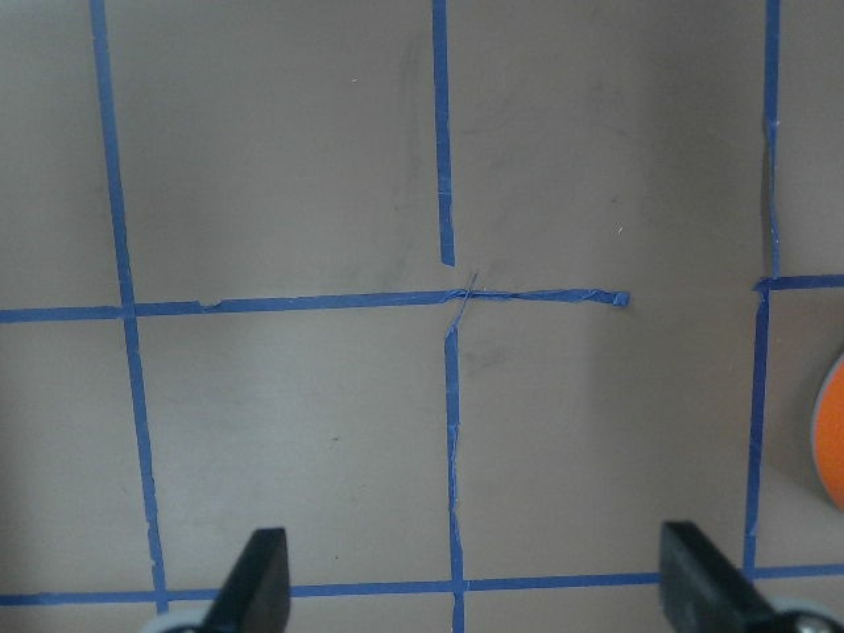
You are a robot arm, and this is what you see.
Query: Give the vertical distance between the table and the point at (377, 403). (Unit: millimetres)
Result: 0 mm.
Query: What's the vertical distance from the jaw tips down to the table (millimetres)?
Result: 315 mm.
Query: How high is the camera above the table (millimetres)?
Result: 464 mm.
